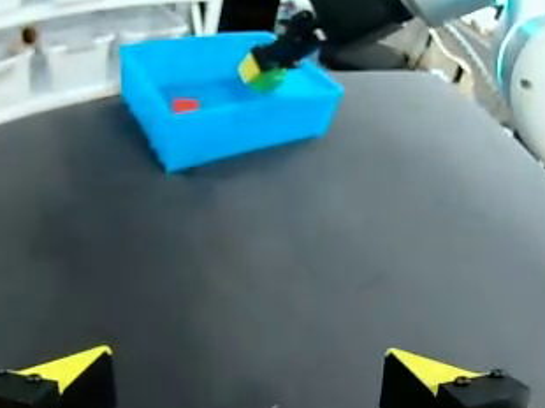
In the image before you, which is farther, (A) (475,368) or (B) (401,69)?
(B) (401,69)

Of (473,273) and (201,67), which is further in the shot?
(201,67)

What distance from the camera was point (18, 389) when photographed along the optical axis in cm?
6.1

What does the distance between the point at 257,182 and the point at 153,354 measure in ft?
0.69

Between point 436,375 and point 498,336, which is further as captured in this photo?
point 498,336

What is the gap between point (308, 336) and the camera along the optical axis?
0.28m

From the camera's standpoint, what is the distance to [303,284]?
317mm

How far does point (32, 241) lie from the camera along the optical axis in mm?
270

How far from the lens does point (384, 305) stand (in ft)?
1.06

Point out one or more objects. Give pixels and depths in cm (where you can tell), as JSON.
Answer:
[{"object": "green cube", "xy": [261, 72], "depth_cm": 35.3}, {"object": "box", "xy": [231, 102]}, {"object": "red cube", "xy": [183, 106]}]

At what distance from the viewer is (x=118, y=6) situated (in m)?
1.18

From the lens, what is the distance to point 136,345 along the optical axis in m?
0.24

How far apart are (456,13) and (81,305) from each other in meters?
0.38

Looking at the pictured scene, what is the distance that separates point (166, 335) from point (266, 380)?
0.267 feet

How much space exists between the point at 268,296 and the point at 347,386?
0.323ft

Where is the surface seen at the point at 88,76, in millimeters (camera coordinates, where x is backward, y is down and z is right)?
(-1332, -535, -747)

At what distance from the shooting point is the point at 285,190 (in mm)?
392

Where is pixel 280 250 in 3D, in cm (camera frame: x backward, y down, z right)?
(-33.6, 4.2, 0.7)
